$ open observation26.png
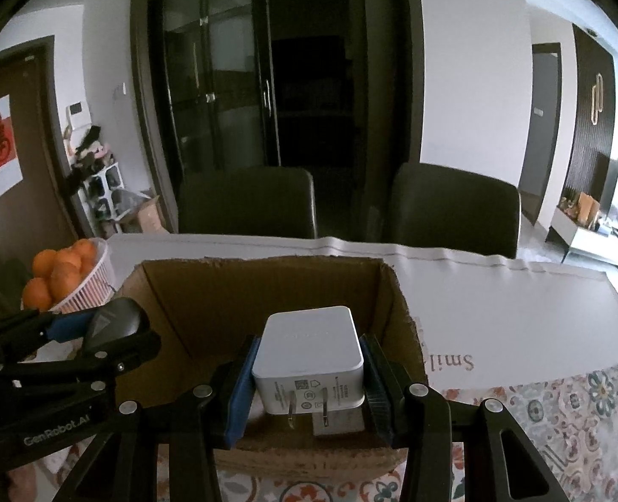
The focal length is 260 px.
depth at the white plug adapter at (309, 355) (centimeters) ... 10.0
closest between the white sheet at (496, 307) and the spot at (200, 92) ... white sheet at (496, 307)
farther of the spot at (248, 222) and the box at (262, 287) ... spot at (248, 222)
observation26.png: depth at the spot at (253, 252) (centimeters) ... 48.7
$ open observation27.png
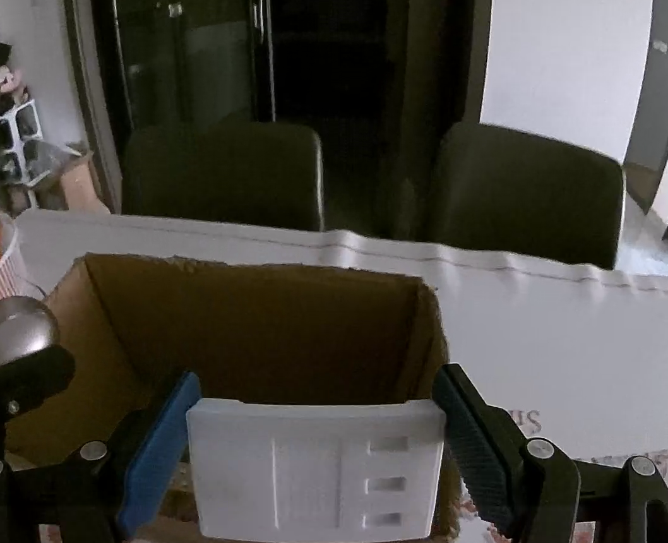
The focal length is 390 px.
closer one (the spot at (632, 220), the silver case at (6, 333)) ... silver case at (6, 333)
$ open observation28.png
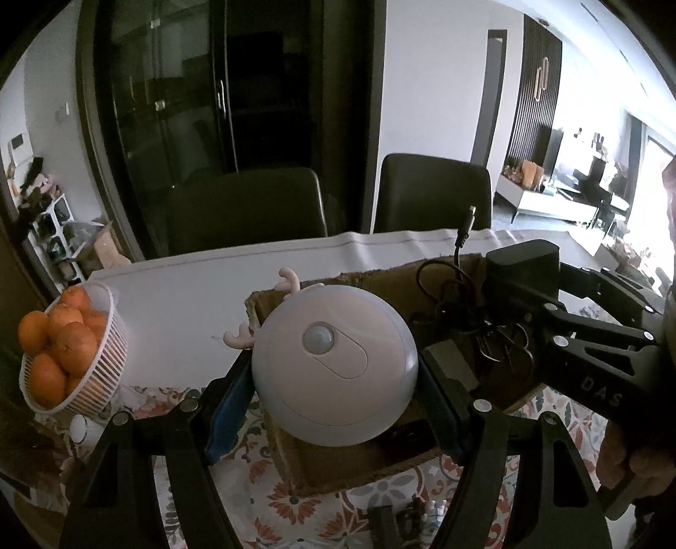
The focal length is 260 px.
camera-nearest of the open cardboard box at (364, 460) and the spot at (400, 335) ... spot at (400, 335)
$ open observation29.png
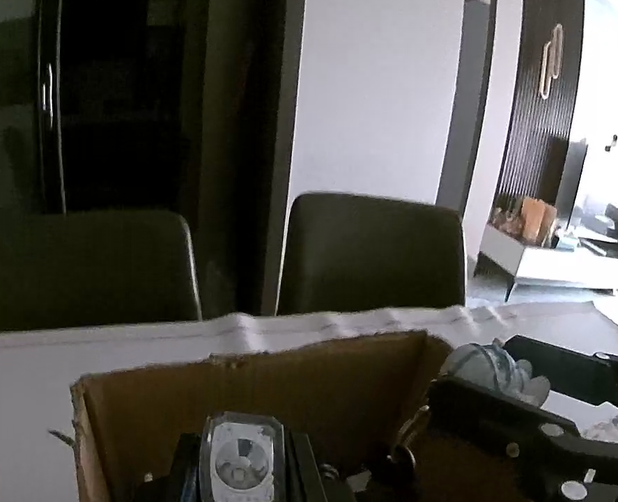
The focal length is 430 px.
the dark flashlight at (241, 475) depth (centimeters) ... 9.1
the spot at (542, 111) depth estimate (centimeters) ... 252.5
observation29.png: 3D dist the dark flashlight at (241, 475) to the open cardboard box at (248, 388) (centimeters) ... 14.5
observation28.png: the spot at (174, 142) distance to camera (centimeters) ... 100.6
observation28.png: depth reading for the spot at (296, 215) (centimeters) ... 52.8
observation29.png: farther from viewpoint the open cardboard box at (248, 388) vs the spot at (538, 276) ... spot at (538, 276)
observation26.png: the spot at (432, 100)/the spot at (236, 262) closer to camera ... spot at (236, 262)
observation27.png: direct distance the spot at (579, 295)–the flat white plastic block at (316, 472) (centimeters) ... 45.8
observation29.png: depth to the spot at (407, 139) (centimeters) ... 146.4
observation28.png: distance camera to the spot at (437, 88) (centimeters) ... 93.9
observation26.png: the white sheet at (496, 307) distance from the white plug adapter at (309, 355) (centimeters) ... 38.1
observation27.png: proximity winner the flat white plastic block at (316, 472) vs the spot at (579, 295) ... flat white plastic block at (316, 472)
